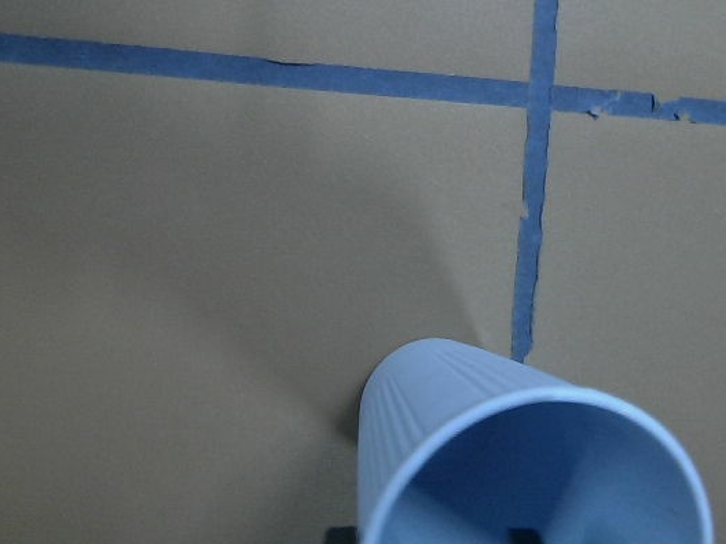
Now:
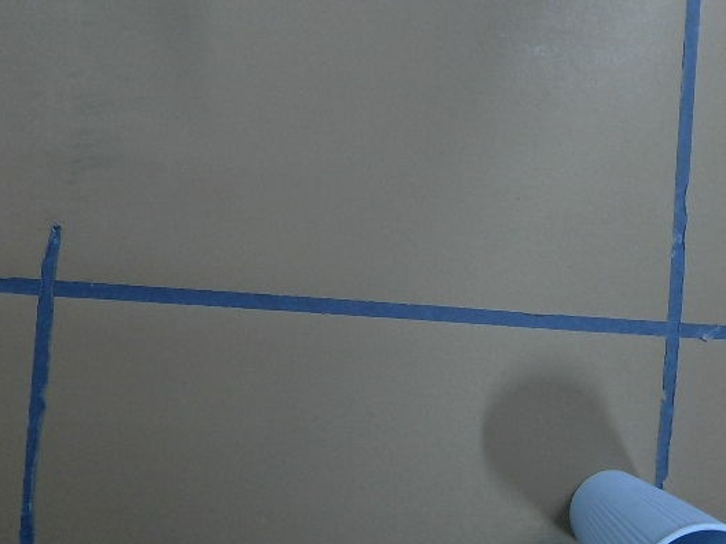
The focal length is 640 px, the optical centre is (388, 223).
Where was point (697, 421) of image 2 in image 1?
[583, 254]
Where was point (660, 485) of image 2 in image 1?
[518, 359]
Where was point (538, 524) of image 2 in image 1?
[307, 429]
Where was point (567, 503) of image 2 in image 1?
[356, 394]
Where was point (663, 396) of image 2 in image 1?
[523, 211]
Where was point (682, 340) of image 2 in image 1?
[556, 114]
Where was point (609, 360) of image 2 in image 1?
[428, 147]
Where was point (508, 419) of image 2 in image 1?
[244, 249]
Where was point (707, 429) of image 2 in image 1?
[600, 268]
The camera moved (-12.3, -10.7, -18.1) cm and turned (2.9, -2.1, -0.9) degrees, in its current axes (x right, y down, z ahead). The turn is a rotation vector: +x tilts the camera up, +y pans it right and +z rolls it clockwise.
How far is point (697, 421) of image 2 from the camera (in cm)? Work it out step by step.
Same point in image 1: (583, 254)
Lens distortion: small
With the camera's turn undone = (583, 254) rotated by (-2.9, 2.1, 0.9) degrees = (609, 290)
Parallax in y = 290 - 421 = -131 px
Pixels from centre = 290 - 223 = 67 px
Depth = (focal length * move down - pixels from centre * move ahead) / parallax = (640 * (-10.7) - 67 * (-18.1)) / (-131) = (-6848 - (-1212.7)) / (-131) = -5635.3 / (-131) = 43.0 cm
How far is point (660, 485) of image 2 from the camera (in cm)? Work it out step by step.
Same point in image 1: (518, 359)
Lens distortion: small
With the camera's turn undone = (518, 359) rotated by (-2.9, 2.1, 0.9) degrees = (542, 397)
Parallax in x = 542 - 660 = -118 px
Pixels from centre = 542 - 388 = 154 px
Depth = (focal length * move right - pixels from centre * move ahead) / parallax = (640 * (-12.3) - 154 * (-18.1)) / (-118) = (-7872 - (-2787.4)) / (-118) = -5084.6 / (-118) = 43.1 cm
